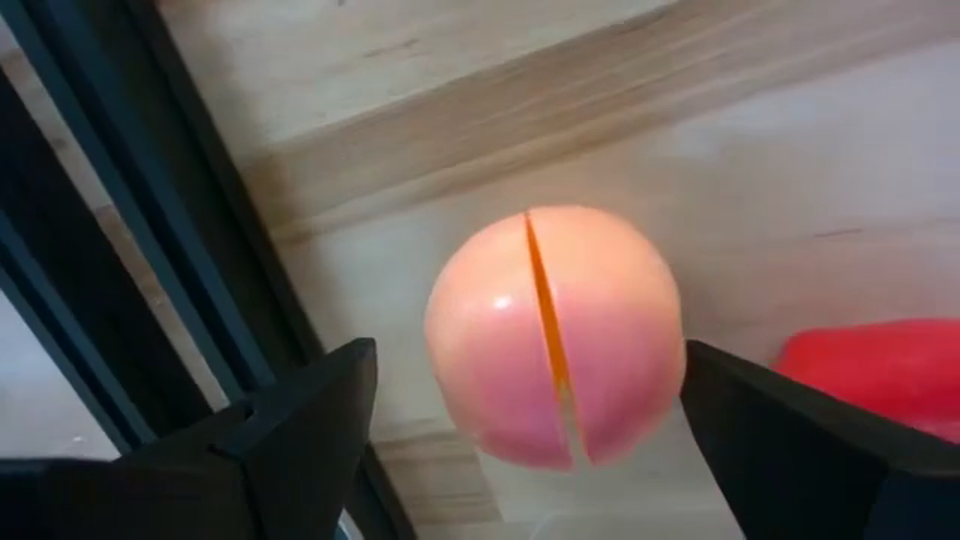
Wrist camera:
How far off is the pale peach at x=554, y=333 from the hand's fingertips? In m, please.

0.026

